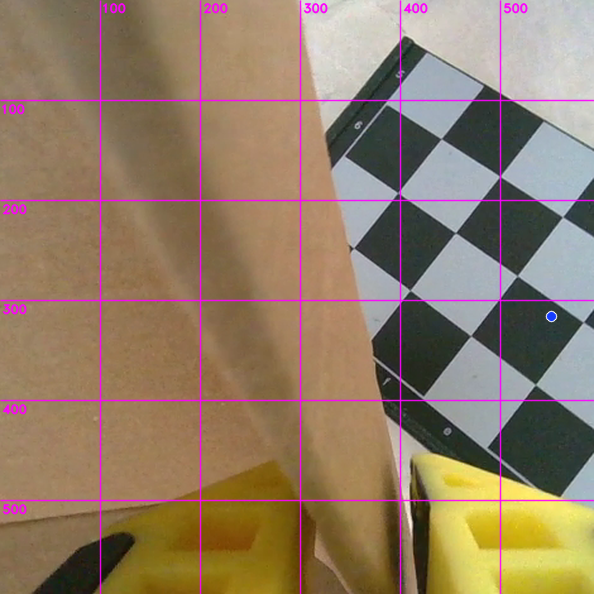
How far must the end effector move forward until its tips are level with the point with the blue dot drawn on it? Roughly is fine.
~0.15 m
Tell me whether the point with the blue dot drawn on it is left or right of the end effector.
Right
